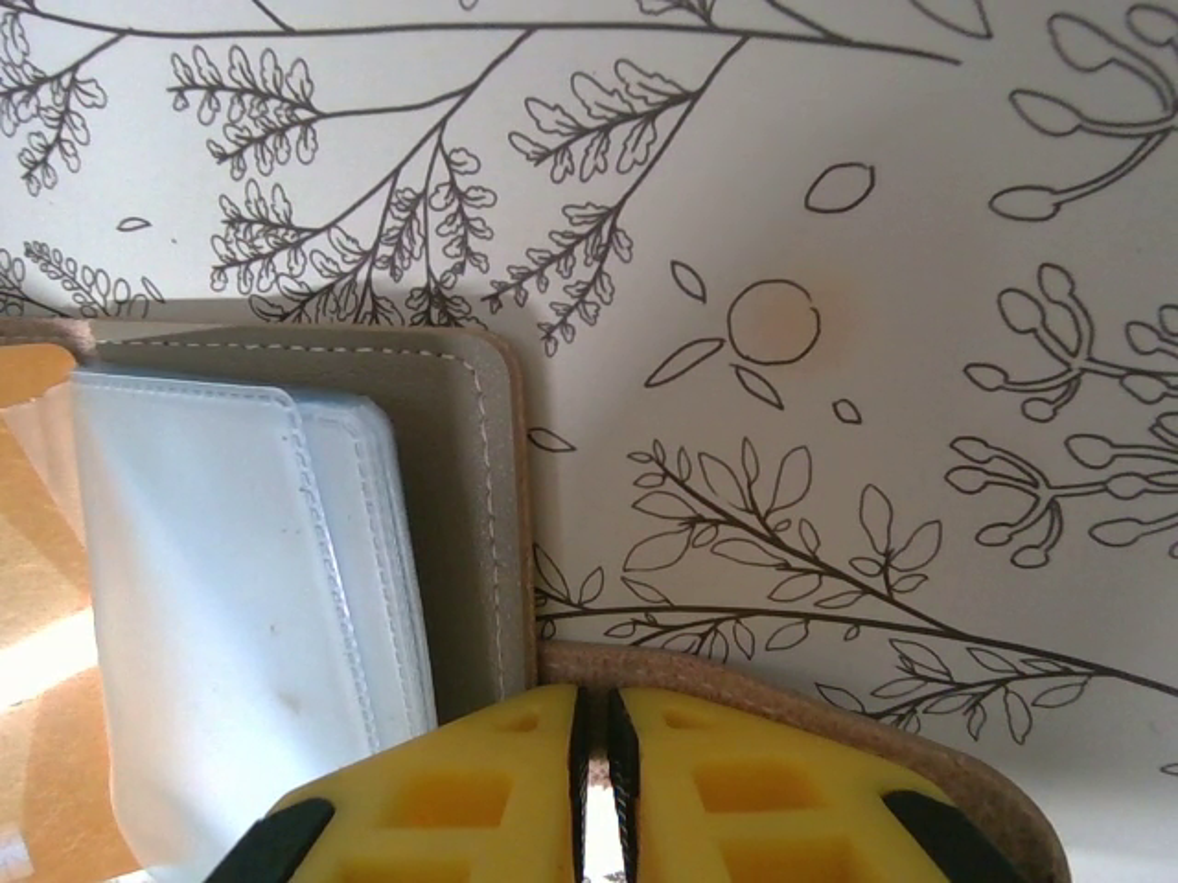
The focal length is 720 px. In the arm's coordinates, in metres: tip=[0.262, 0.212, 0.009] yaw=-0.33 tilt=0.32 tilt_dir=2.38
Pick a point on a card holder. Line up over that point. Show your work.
Card holder: at (472, 479)
Where the gripper would land: (603, 714)
Error right in the picture ≈ -0.014 m
Error up in the picture ≈ 0.033 m
Picture right, in the arm's axes = (cos(yaw), sin(yaw)) = (cos(-0.33), sin(-0.33)) = (0.946, -0.324)
Picture up, in the arm's axes = (-sin(yaw), cos(yaw)) = (0.324, 0.946)
Move = error right * picture right + error up * picture up = -0.014 * (0.946, -0.324) + 0.033 * (0.324, 0.946) = (-0.003, 0.036) m
Goal = tip + move = (0.262, 0.212) + (-0.003, 0.036) = (0.259, 0.248) m
Length of the move = sqrt((-0.003)^2 + 0.036^2) = 0.036 m
Lined up before moving (within 0.02 m)? 0.036 >= 0.02, so no
